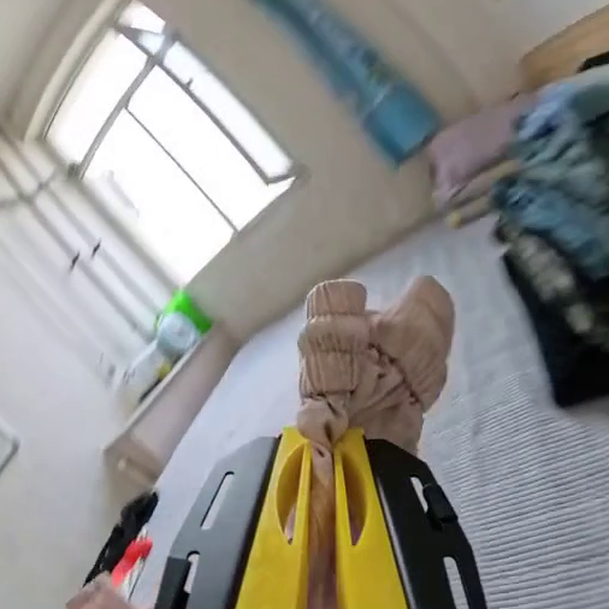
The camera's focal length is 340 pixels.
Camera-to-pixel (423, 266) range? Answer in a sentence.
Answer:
As far as I can tell, pixel (423, 266) is 1.22 m from the camera.
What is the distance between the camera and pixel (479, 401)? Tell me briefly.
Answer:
The distance from the camera to pixel (479, 401) is 0.48 m.
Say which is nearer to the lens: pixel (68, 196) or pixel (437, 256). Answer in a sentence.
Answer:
Between pixel (68, 196) and pixel (437, 256), the one that comes first in depth is pixel (437, 256).
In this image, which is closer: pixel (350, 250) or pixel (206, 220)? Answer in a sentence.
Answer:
Between pixel (350, 250) and pixel (206, 220), the one that comes first in depth is pixel (350, 250).
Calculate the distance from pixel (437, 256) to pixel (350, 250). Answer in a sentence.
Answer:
Pixel (350, 250) lies at a distance from pixel (437, 256) of about 0.80 m.
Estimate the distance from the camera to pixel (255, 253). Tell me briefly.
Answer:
Pixel (255, 253) lies at roughly 2.17 m from the camera.
